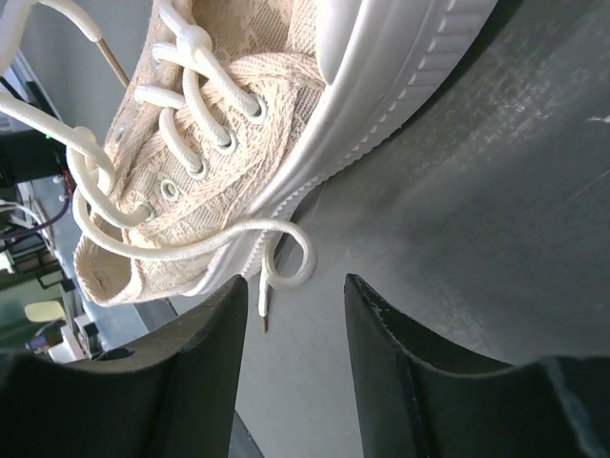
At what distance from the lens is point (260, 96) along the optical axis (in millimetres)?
103

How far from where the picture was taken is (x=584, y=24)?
8.8 cm

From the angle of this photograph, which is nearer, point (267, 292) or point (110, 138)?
point (110, 138)

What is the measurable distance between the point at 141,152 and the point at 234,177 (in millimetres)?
39

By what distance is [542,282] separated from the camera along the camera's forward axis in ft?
0.378

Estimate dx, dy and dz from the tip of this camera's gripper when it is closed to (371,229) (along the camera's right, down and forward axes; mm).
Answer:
(32, -21, 10)

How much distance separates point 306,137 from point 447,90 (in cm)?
4.9

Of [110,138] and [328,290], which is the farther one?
[328,290]

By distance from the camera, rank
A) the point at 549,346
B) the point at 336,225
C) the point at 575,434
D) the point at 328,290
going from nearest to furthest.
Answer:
the point at 575,434
the point at 549,346
the point at 336,225
the point at 328,290

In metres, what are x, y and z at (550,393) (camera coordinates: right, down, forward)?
(0.022, 0.015, 0.033)

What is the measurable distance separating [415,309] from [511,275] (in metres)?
0.045

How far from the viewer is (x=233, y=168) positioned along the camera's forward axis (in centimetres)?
12.2

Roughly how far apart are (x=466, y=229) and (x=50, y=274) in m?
5.084

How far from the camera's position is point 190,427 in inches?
2.81

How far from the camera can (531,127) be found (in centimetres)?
10.3

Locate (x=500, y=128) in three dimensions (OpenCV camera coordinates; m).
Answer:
(0.057, -0.030, 0.109)

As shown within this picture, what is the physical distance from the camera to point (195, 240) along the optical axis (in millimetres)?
150

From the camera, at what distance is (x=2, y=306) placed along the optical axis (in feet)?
14.230

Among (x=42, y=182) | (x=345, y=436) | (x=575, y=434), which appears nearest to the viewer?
(x=575, y=434)

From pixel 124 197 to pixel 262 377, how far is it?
0.202m

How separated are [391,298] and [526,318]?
0.055 m

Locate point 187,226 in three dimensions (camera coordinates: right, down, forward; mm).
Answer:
(-46, -2, 145)

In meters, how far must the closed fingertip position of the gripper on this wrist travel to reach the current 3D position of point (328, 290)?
0.049

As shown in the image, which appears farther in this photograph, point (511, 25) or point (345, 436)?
point (345, 436)

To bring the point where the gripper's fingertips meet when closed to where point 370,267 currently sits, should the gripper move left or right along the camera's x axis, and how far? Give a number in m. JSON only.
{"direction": "right", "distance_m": 0.033}

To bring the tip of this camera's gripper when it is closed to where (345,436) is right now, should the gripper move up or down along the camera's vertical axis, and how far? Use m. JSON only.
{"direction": "down", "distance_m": 0.109}

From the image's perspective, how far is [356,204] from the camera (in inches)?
6.29
